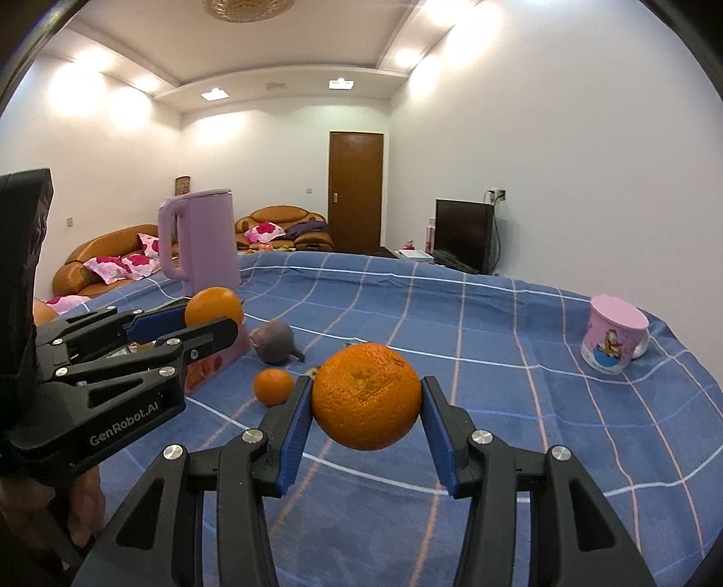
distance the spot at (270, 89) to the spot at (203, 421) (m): 4.66
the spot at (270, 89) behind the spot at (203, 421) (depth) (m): 2.84
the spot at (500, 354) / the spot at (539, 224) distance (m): 1.26
